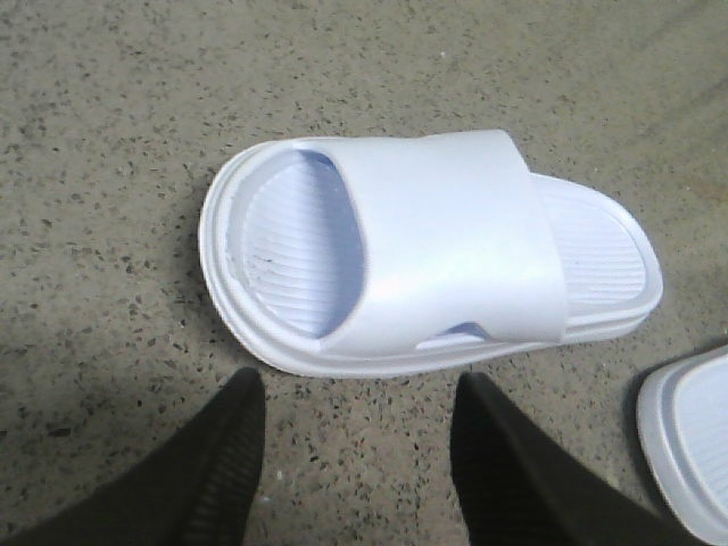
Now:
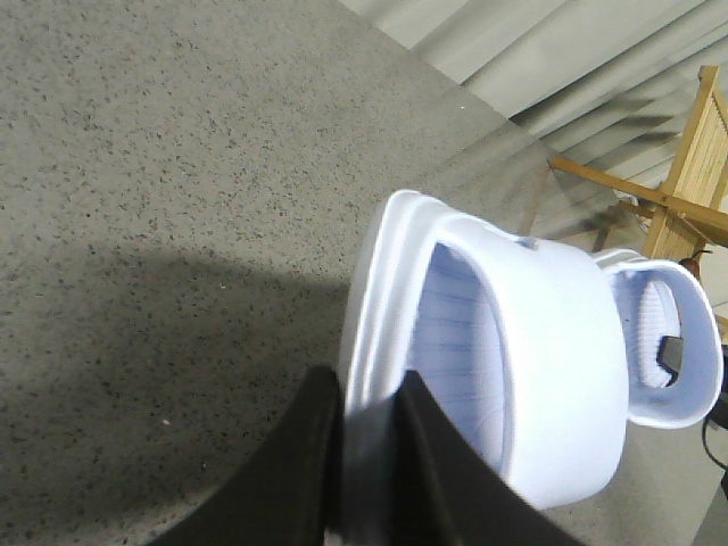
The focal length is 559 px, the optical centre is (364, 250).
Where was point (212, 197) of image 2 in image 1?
[413, 76]
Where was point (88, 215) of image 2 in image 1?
[297, 78]
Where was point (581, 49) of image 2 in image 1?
out of view
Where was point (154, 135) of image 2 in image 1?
[358, 18]
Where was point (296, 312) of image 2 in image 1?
hidden
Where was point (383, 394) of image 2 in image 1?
moved
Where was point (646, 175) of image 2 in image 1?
out of view
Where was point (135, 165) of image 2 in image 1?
[340, 42]
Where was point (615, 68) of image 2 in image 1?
out of view
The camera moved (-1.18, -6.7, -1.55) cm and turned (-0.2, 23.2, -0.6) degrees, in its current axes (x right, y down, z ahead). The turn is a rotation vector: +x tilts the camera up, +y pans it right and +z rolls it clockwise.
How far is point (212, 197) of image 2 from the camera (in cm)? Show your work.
Match in image 1: (413, 76)
Lens distortion: small
Corrected for the turn = (413, 76) rotated by (0.2, -23.2, 0.6) degrees = (182, 65)
Disparity in y = 65 - 197 = -132 px
Pixels from centre = 65 - 250 = -185 px
Depth = (focal length × move down - pixels from centre × move ahead) / disparity = (559 × (-6.7) - (-185) × (-1.55)) / (-132) = (-3745.3 - 286.75) / (-132) = -4032.05 / (-132) = 30.5 cm
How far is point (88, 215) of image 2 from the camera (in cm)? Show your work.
Match in image 1: (297, 78)
Lens distortion: small
Corrected for the turn = (297, 78) rotated by (0.2, -23.2, 0.6) degrees = (43, 48)
Disparity in y = 48 - 215 = -167 px
Pixels from centre = 48 - 250 = -202 px
Depth = (focal length × move down - pixels from centre × move ahead) / disparity = (559 × (-6.7) - (-202) × (-1.55)) / (-167) = (-3745.3 - 313.1) / (-167) = -4058.4 / (-167) = 24.3 cm
